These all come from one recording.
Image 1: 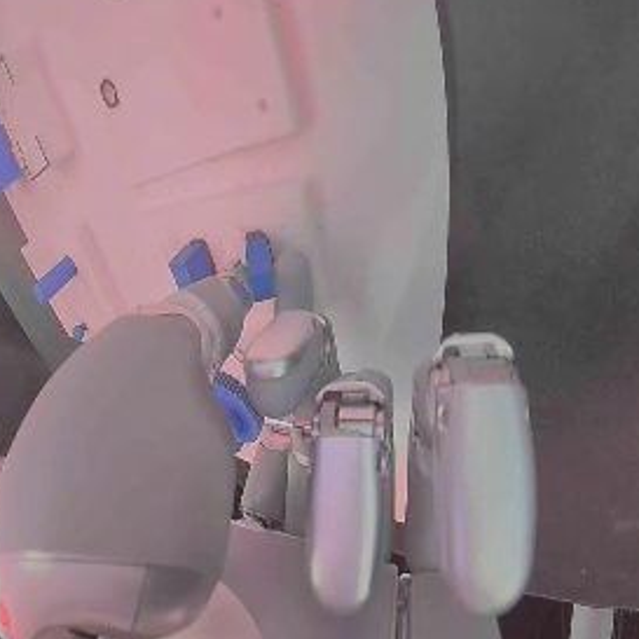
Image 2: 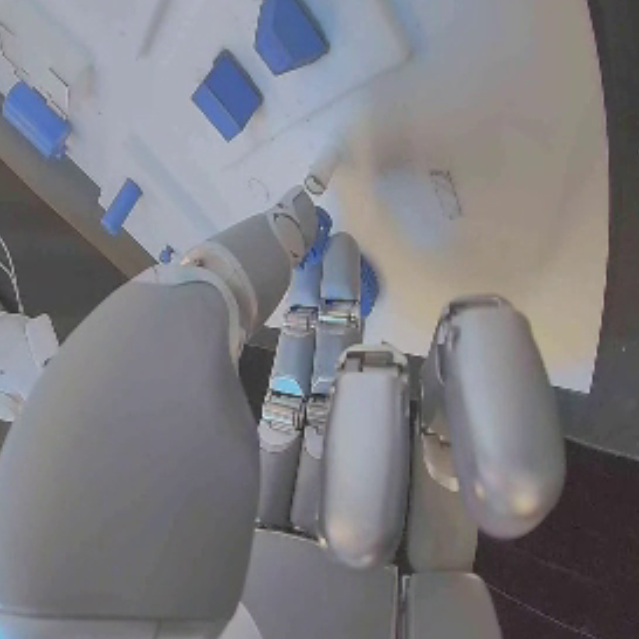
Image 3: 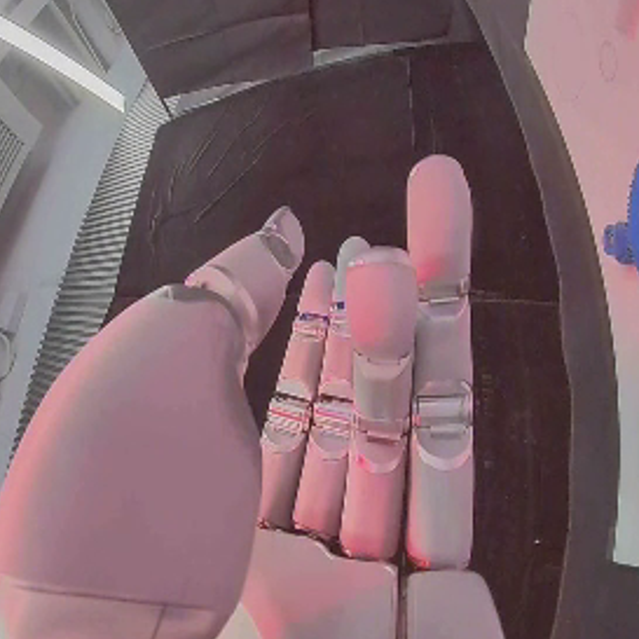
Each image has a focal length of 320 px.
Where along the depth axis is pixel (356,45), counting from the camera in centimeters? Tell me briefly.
Measured from the camera, pixel (356,45) is 101.9cm away.
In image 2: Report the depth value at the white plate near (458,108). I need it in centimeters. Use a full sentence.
Looking through the camera, the white plate near (458,108) is about 9.6cm away.
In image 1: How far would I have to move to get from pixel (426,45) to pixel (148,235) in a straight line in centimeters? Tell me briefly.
The 3D distance between pixel (426,45) and pixel (148,235) comes to 16.2cm.
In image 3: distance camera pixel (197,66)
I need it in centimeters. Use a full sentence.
Seen from the camera, pixel (197,66) lies at a depth of 99.4cm.
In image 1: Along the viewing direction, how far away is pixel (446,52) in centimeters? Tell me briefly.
Pixel (446,52) lies at roughly 8.7cm from the camera.
